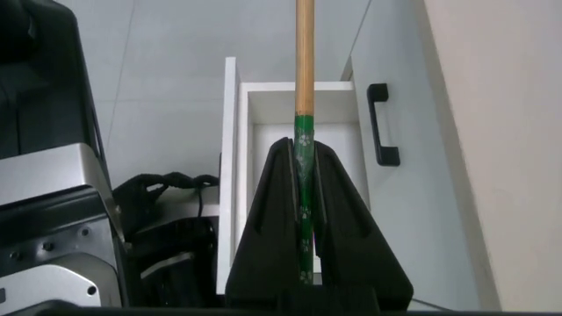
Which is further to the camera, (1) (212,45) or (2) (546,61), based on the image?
(1) (212,45)

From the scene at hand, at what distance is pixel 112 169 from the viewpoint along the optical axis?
0.922 metres

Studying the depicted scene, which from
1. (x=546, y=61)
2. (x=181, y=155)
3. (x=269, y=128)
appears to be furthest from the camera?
(x=181, y=155)

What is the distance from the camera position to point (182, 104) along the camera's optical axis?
97.8cm

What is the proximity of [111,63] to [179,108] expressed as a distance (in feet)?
1.158

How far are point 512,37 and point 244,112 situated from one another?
373mm

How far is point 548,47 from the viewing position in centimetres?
18.5

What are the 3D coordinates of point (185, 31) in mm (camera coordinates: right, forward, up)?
(-366, 1084, 477)

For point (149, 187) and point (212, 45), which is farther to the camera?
point (212, 45)

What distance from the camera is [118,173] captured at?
2.993 ft

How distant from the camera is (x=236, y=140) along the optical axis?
1.508 feet

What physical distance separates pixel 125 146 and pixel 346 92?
78.1 centimetres

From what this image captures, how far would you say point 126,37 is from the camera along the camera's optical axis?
3.589 ft

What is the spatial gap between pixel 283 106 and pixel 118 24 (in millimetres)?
966

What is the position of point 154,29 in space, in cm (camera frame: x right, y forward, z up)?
(-49.1, 109.6, 49.1)

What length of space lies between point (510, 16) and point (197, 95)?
919 mm

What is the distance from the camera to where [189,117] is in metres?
0.961

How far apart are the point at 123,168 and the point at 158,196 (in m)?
0.330

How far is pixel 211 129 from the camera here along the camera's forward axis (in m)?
0.939

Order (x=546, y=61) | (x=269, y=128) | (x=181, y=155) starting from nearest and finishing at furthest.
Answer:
(x=546, y=61), (x=269, y=128), (x=181, y=155)

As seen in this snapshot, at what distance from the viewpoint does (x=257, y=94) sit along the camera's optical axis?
51.4 cm

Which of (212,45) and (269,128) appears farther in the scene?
(212,45)

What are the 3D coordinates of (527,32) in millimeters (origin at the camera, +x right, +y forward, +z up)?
(165, 189, 82)
